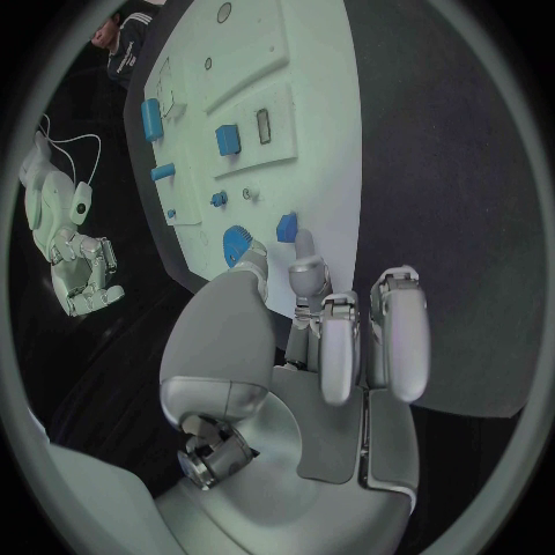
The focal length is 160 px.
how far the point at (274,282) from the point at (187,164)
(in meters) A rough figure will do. 0.20
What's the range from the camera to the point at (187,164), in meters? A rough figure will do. 0.19
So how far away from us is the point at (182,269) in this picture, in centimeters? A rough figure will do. 41
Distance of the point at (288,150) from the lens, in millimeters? 118
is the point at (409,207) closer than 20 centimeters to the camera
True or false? True.
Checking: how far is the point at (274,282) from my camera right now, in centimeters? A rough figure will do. 22
